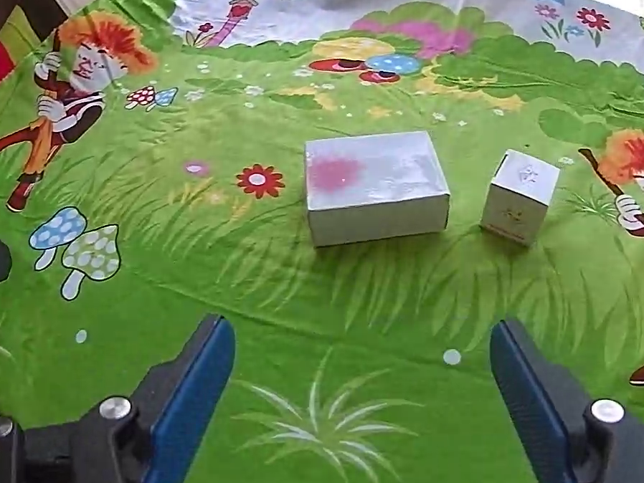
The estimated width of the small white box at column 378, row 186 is 86 millimetres.
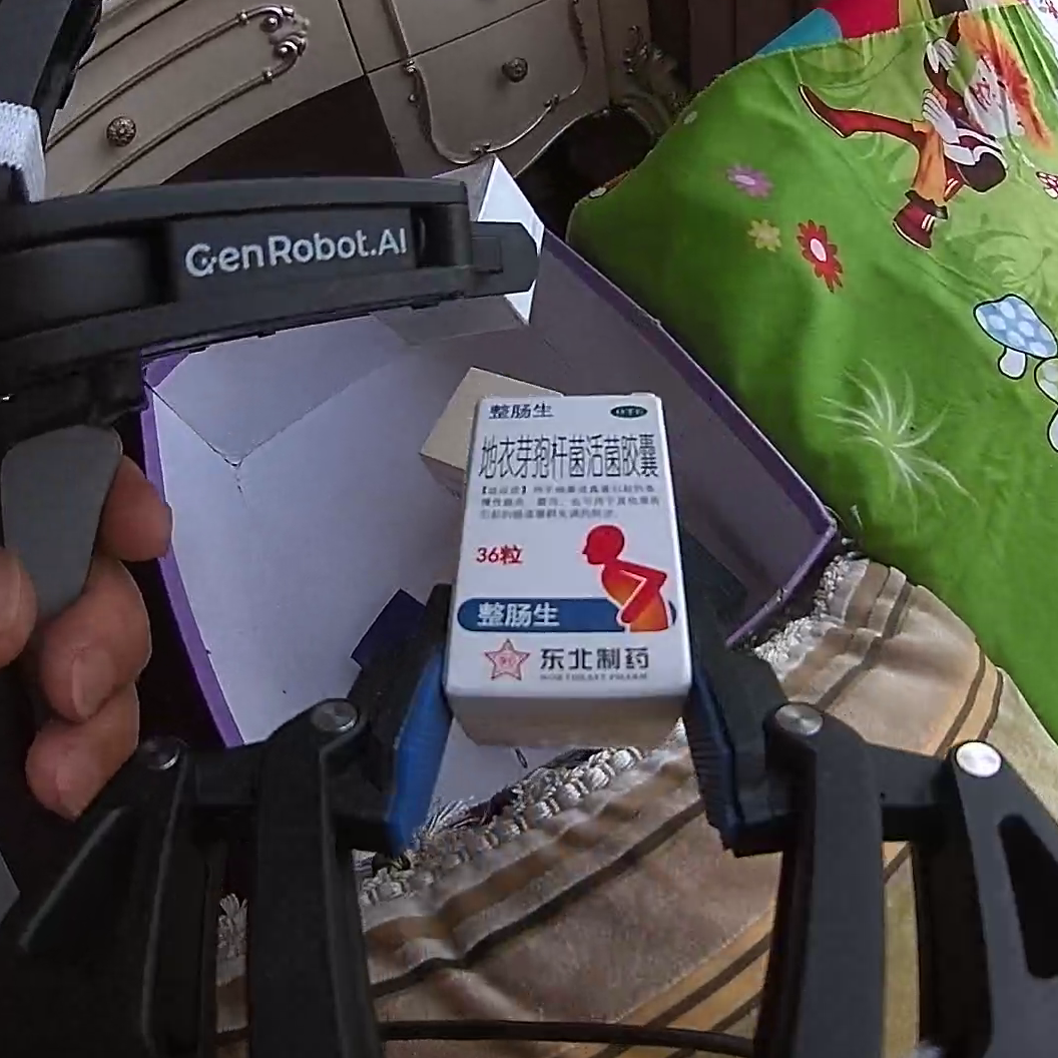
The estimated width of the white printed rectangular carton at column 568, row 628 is 38 millimetres.
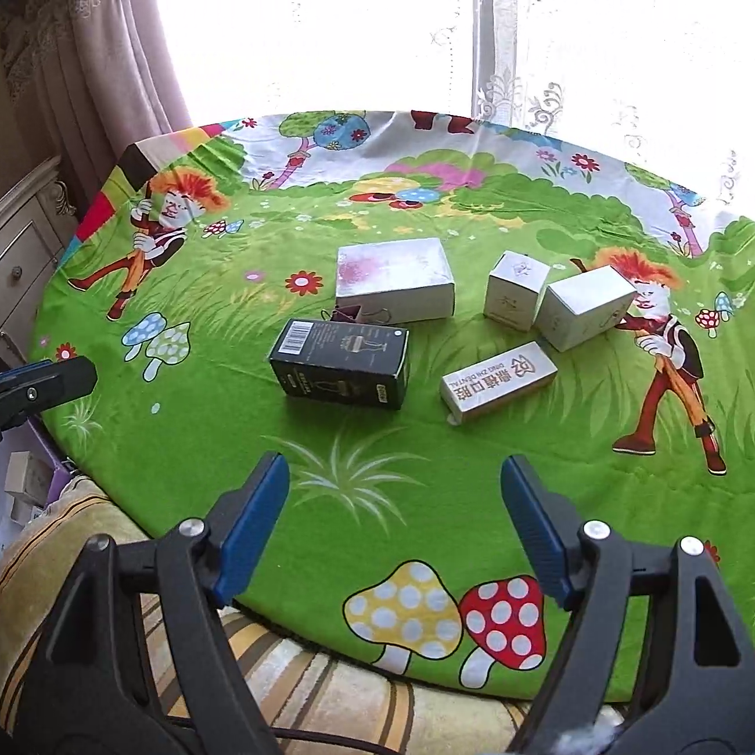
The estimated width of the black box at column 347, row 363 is 52 millimetres.
